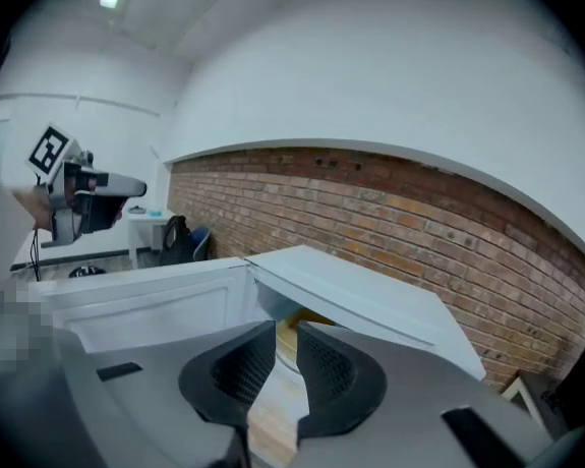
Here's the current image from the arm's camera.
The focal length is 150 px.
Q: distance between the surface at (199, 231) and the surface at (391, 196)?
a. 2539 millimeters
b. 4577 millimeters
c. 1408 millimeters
c. 1408 millimeters
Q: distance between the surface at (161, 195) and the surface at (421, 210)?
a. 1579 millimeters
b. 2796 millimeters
b. 2796 millimeters
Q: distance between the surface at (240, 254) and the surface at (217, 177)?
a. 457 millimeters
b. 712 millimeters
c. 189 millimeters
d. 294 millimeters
b. 712 millimeters
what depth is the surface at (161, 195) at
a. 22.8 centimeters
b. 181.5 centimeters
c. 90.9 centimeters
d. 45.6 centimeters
b. 181.5 centimeters
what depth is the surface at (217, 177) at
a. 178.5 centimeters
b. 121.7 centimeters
b. 121.7 centimeters
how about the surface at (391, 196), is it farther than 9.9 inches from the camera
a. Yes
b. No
a. Yes
